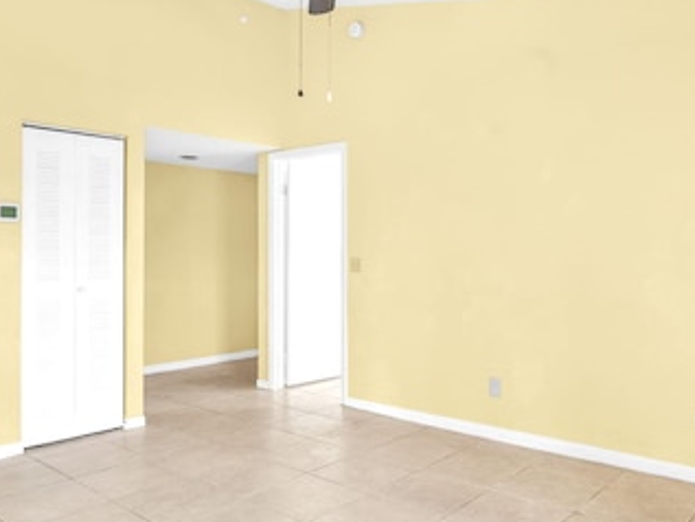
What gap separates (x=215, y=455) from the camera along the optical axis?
4153 millimetres

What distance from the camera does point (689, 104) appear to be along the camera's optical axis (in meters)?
3.56

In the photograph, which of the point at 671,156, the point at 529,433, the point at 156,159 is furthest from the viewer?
the point at 156,159

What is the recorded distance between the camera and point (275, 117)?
5.65 m

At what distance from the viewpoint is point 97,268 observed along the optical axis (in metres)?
4.57

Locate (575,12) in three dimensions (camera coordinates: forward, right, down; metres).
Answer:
(4.00, 1.48, -1.62)

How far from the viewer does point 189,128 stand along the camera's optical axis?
503 cm

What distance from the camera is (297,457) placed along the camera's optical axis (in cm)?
410

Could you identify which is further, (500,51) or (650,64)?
(500,51)

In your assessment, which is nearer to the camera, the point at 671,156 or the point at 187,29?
the point at 671,156

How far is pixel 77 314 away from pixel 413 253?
2459mm

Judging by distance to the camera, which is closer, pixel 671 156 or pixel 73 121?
pixel 671 156

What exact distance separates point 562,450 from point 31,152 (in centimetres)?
399

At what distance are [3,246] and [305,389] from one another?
116 inches

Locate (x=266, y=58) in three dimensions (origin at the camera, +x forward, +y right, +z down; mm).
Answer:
(5493, -699, -1770)

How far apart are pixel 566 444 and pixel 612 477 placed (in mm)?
420

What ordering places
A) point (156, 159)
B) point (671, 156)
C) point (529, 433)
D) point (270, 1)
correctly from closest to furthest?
point (671, 156), point (529, 433), point (270, 1), point (156, 159)

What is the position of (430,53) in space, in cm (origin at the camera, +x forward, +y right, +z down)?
(473, 64, -157)

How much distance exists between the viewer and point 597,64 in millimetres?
3911

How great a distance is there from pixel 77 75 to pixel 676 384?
14.2 feet

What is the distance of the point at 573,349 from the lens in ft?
13.3

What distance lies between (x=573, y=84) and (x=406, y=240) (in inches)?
65.8

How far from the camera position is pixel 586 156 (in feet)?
13.1
